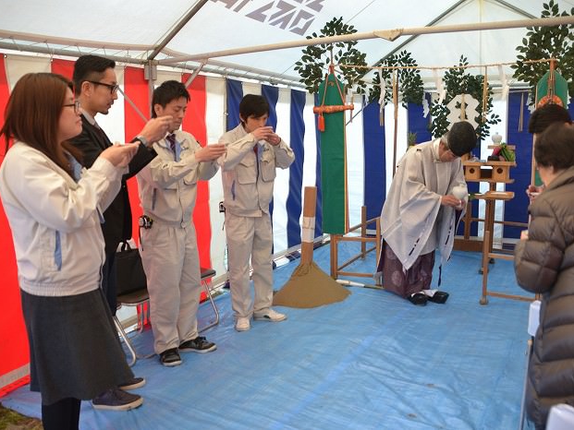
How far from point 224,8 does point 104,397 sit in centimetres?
273

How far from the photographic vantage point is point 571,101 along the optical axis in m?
5.47

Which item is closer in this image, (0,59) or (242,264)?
(0,59)

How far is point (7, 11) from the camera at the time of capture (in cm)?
261

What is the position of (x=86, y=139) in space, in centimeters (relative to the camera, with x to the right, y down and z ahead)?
(-88, -33, 230)

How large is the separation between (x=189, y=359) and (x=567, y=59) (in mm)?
3727

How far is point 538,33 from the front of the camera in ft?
13.7

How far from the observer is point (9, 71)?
2800 millimetres

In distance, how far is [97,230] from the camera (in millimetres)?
1808

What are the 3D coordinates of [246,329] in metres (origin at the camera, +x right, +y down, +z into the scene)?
(-0.28, 0.81, 3.65)

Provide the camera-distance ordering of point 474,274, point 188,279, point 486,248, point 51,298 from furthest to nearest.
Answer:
point 474,274
point 486,248
point 188,279
point 51,298

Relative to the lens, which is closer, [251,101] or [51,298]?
[51,298]

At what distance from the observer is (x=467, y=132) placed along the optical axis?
3.64 meters

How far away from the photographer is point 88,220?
5.63 feet

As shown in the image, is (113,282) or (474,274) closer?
(113,282)

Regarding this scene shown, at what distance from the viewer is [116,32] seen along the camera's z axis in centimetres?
328

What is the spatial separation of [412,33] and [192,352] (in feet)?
8.13

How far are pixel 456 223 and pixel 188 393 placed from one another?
104 inches

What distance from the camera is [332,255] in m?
4.81

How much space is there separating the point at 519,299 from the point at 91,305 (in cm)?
342

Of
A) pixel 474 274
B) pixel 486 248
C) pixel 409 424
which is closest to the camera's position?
pixel 409 424

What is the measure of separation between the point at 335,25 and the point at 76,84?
262 cm

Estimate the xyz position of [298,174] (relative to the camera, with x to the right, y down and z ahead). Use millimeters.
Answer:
(124, -446, 5768)
